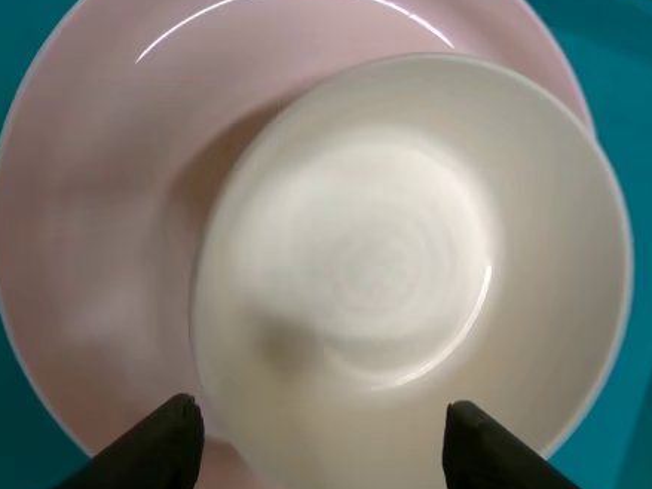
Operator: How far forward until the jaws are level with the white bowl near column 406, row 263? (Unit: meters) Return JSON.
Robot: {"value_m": 0.082}
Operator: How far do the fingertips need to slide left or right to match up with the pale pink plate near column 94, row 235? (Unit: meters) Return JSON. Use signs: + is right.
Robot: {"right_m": -0.069}
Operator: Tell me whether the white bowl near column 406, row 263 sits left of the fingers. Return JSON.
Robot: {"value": false}
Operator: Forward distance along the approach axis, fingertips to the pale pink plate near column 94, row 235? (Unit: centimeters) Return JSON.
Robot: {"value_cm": 6.1}
